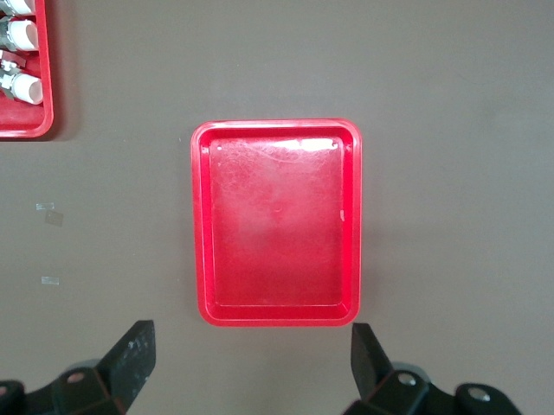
the depth at the bare brown worktop at (x=450, y=173)? 21.4 inches
Can you tell how far the surface at (x=329, y=327) is from the camera? 22.8 inches
What distance is the surface at (x=269, y=66) from the camera at? 21.0 inches
From the camera, how far is the surface at (x=144, y=378)? 5.3 inches
Estimate how far from the lens the surface at (x=3, y=106) is. 21.5 inches
distance from camera to the surface at (x=140, y=211)? 22.3 inches
Estimate depth: the surface at (x=394, y=360). 22.9 inches
Range to the surface at (x=344, y=255)? 22.0 inches
